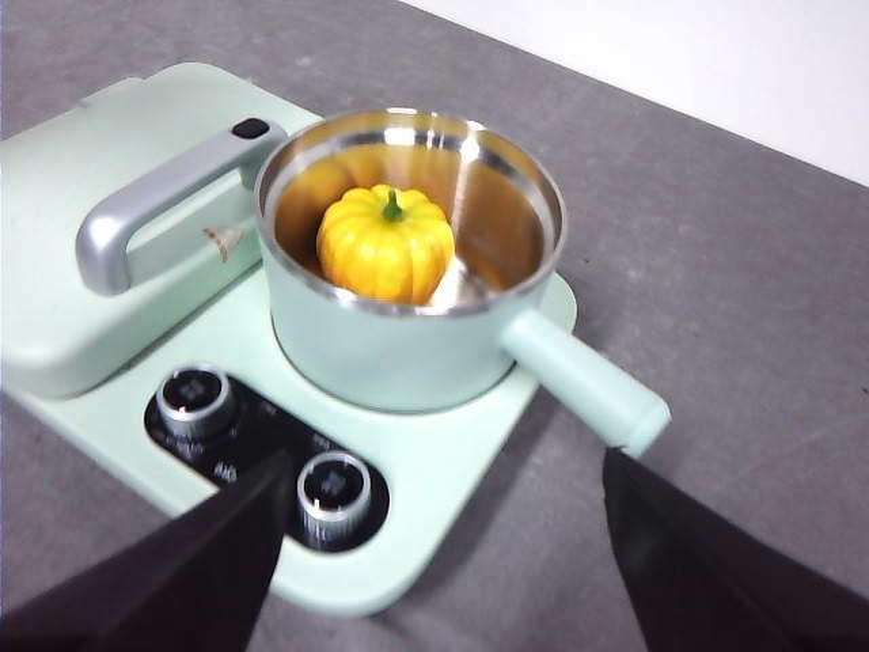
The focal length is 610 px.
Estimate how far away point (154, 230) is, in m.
0.33
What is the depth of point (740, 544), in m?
0.08
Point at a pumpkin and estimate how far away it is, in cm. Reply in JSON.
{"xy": [387, 245], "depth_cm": 33.7}
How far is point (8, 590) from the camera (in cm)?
29.8
